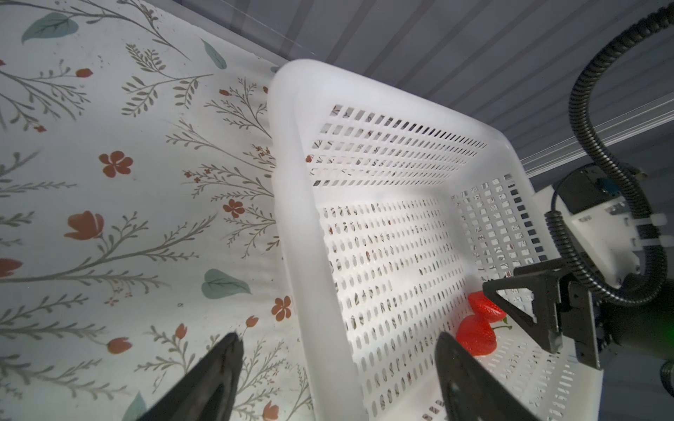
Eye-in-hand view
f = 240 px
the white basket near (408, 216) camera depth: 0.304 metres
fingertip plane to the strawberry near (483, 306): 0.147 metres
